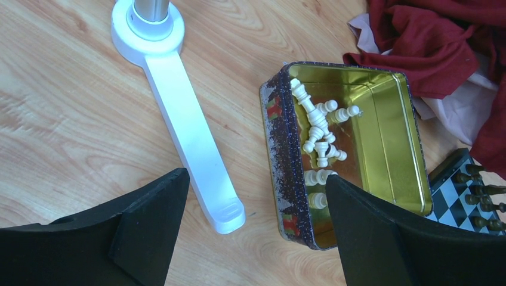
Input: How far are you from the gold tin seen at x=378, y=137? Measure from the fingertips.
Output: roughly 24.9 cm
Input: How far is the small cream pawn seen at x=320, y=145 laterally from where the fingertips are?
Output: right by 6.7 cm
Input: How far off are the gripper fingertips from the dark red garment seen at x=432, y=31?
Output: roughly 29.8 cm
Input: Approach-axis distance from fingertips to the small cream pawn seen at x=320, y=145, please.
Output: roughly 9.8 cm
